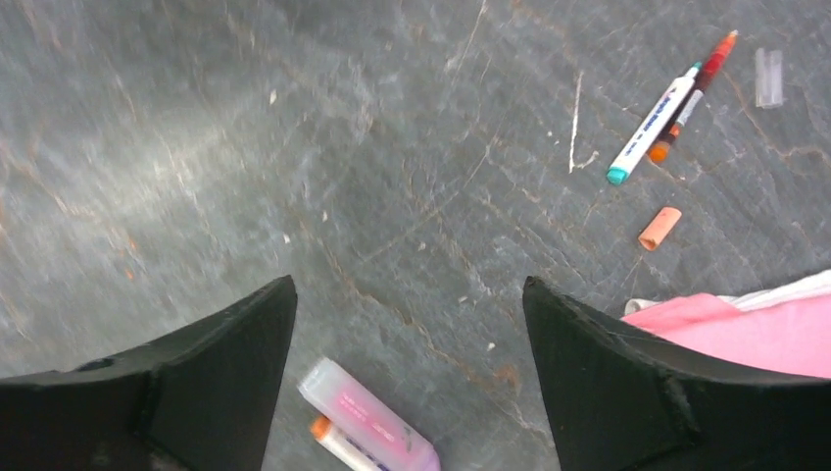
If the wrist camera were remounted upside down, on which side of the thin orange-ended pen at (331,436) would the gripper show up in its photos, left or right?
Left
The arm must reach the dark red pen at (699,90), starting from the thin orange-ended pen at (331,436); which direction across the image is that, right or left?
Right
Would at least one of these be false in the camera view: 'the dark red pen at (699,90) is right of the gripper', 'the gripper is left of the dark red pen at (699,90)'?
No
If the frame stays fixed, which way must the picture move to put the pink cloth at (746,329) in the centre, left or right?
Left
